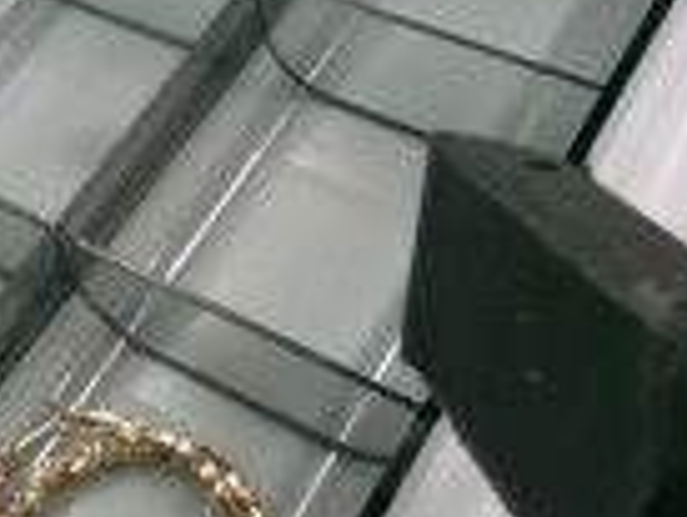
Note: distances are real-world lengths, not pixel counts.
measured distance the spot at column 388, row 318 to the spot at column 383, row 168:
2.9 centimetres
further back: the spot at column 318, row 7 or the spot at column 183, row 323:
The spot at column 318, row 7
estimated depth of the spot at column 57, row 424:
16.2 centimetres
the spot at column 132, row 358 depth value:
17.0 centimetres
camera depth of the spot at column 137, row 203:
18.4 centimetres
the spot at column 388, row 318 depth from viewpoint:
17.9 centimetres
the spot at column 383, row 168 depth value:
19.4 centimetres
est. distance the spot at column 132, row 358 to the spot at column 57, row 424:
1.6 centimetres
